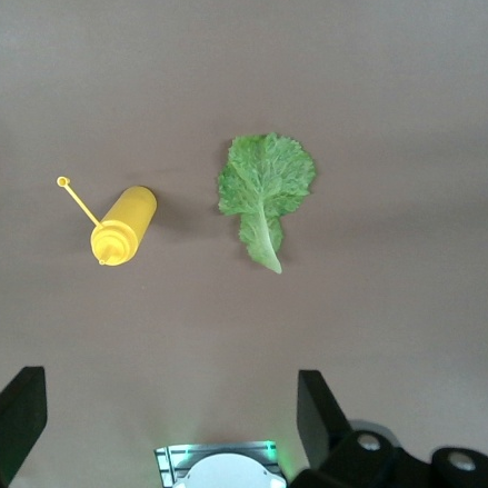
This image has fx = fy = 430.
Which side of the frame, left or right, would you cut away to lose the green lettuce leaf near 265,191 while keeping the yellow squeeze bottle near 123,226? Answer: Right
Which way would a fan aimed from the green lettuce leaf near 265,191 at the yellow squeeze bottle near 123,226 push the air, right or left as seen by the camera? Answer: Left
